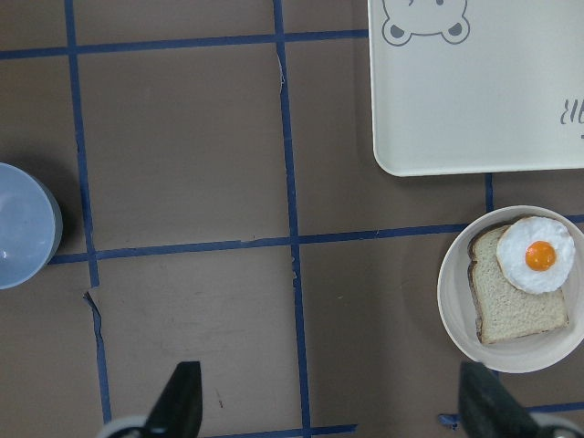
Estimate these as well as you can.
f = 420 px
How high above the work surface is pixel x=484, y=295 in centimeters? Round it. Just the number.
2
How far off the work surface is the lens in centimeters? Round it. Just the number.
51
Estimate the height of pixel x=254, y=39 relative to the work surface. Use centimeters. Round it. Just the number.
0
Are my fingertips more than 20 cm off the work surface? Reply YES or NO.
YES
